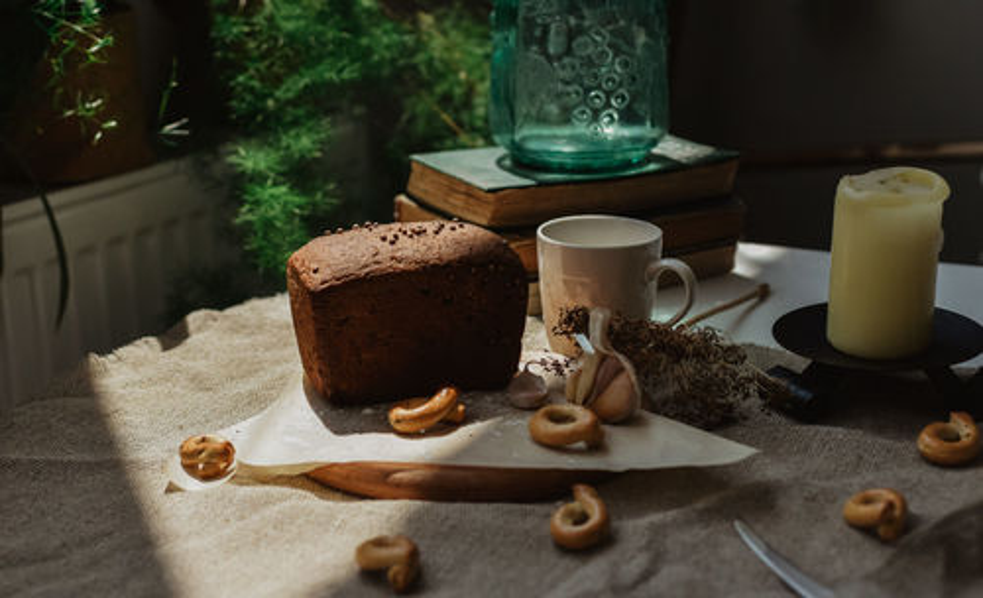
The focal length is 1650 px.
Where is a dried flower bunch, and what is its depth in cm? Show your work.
Location: (679, 368)
Opposite edges: (563, 311), (755, 400)
Size in the image = √((755 − 563)² + (400 − 311)²) = 212 px
True size ≈ 13.7 cm
Depth = focal length × true size / size in the image = 1650 × 13.7 / 212 = 106.6 cm
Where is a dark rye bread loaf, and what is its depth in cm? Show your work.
Location: (407, 309)
Opposite edges: (293, 315), (525, 303)
Size in the image = √((525 − 293)² + (315 − 303)²) = 232 px
True size ≈ 15.1 cm
Depth = focal length × true size / size in the image = 1650 × 15.1 / 232 = 107.4 cm
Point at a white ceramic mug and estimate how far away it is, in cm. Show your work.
Location: (602, 268)
Opposite edges: (539, 270), (691, 270)
Size in the image = 691 − 539 = 152 px
True size ≈ 10.5 cm
Depth = focal length × true size / size in the image = 1650 × 10.5 / 152 = 114.0 cm
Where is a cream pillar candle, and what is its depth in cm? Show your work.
Location: (885, 262)
Opposite edges: (873, 358), (897, 168)
Size in the image = √((897 − 873)² + (358 − 168)²) = 192 px
True size ≈ 12.2 cm
Depth = focal length × true size / size in the image = 1650 × 12.2 / 192 = 104.8 cm
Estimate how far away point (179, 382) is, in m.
1.189
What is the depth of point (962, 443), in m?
0.998
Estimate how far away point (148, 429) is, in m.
1.109
